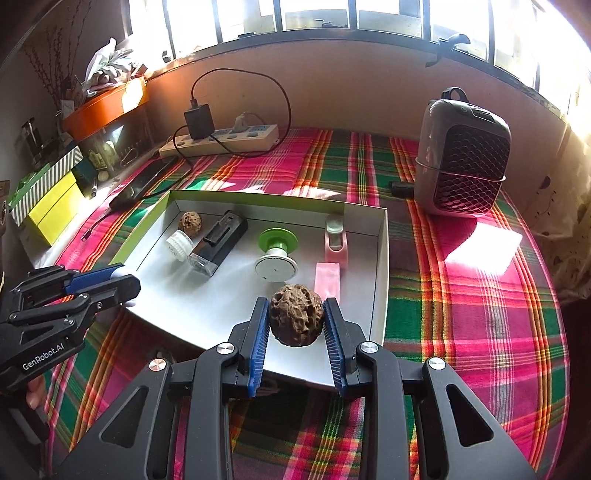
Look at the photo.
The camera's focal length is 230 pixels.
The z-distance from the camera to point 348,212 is 7.8 inches.
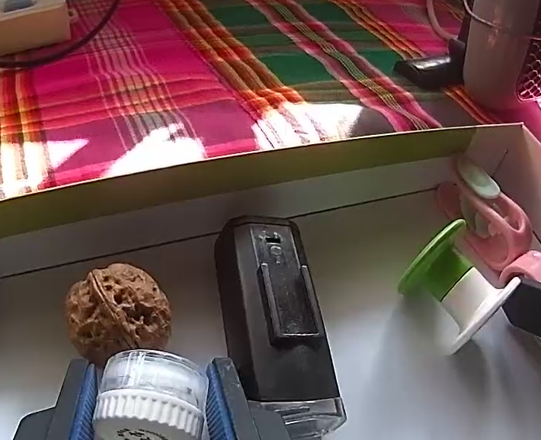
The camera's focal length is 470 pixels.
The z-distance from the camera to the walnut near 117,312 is 4.4 inches.
